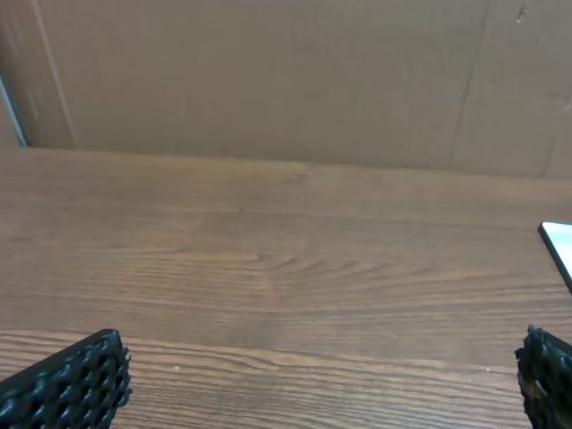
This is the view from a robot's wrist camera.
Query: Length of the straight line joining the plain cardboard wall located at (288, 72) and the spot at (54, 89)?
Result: 392 mm
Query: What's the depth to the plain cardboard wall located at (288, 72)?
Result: 572 mm
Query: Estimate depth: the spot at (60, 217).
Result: 483 mm
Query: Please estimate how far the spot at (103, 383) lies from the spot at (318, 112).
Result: 548 mm
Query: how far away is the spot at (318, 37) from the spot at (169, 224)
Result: 326 mm
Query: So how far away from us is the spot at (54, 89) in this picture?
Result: 657 mm
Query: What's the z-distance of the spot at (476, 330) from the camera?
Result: 314 mm
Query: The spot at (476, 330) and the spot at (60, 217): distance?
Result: 472 mm
